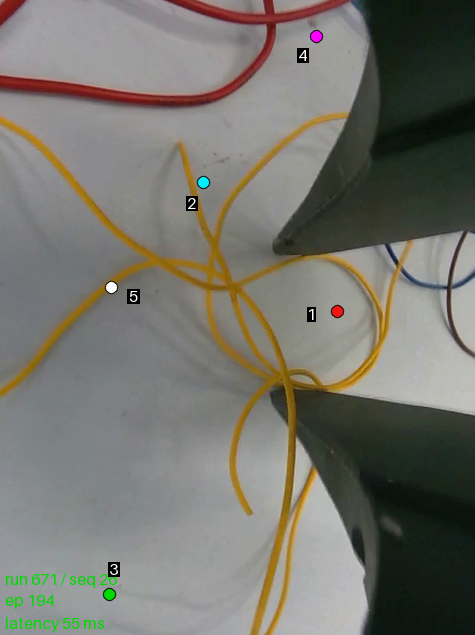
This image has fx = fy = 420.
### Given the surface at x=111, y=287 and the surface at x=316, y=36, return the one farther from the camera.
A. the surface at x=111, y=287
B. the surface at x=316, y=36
B.

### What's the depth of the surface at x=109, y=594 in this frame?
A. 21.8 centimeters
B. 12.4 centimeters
B.

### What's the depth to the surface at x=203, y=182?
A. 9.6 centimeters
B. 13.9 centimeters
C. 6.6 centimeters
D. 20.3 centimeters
B.

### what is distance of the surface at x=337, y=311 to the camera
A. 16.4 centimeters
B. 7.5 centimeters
A.

